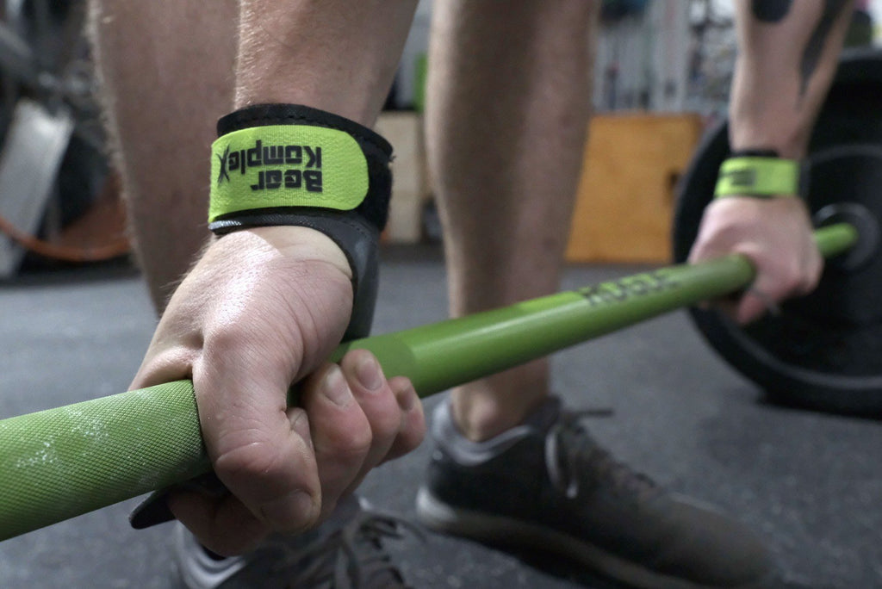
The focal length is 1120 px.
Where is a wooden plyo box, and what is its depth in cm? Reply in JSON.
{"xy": [630, 186], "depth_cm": 401.1}
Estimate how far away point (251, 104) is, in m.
0.816
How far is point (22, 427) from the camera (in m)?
0.691
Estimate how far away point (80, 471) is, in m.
0.699
